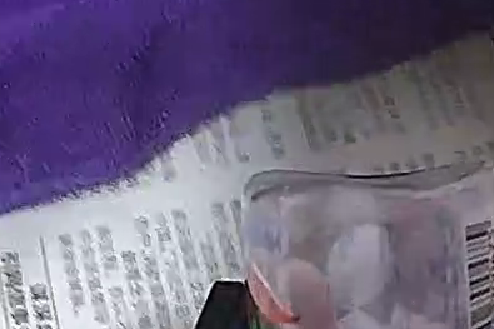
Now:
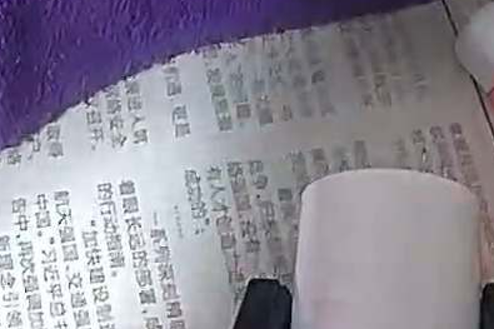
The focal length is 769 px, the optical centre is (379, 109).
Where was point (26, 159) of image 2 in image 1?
[144, 184]
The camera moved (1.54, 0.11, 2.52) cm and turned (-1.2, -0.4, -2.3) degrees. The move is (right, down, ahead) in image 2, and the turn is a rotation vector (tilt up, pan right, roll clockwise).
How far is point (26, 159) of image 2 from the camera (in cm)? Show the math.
In image 1: (144, 184)
Lens distortion: too large to triangulate
Depth by eye ≈ 12.8 cm
